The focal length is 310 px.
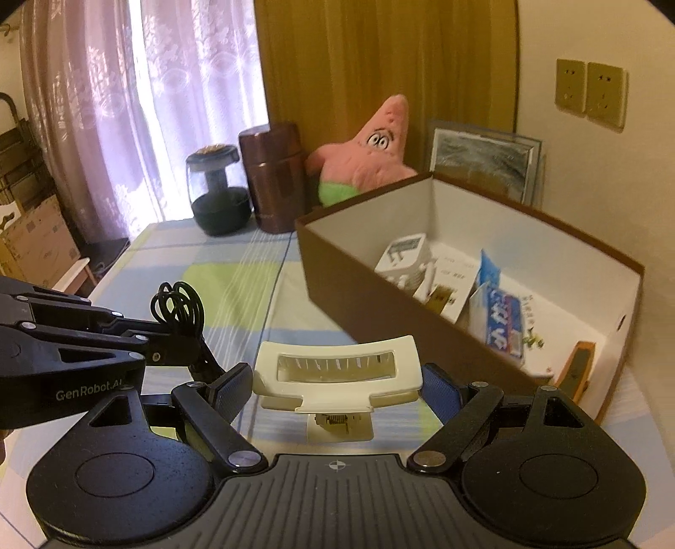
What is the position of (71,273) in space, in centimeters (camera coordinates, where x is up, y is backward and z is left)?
(9.8, -122.6, 138.9)

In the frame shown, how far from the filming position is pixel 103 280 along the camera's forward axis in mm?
503

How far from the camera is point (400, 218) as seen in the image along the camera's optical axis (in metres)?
0.447

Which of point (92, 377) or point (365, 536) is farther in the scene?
point (92, 377)

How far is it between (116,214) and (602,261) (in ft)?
6.947

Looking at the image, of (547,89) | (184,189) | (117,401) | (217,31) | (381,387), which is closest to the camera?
(117,401)

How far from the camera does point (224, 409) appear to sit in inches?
3.90

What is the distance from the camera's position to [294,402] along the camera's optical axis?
13.3 centimetres

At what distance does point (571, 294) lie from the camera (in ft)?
1.077

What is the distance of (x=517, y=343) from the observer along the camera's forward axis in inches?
10.79

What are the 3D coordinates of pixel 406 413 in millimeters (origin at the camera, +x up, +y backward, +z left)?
(-115, -279, -67)

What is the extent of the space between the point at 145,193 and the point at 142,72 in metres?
0.680

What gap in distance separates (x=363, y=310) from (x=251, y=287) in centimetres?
21.1

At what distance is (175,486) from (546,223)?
0.419 m

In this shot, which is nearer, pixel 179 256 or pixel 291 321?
pixel 291 321

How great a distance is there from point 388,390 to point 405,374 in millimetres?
10

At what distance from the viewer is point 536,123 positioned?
440 mm

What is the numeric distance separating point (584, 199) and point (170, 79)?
1630mm

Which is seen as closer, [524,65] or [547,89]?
[547,89]

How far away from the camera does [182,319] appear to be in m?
0.176

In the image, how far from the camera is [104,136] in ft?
4.033

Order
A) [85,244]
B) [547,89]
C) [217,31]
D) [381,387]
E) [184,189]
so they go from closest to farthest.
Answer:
[381,387] < [547,89] < [217,31] < [184,189] < [85,244]

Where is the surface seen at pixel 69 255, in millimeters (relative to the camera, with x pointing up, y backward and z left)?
(194, -1251, 1436)
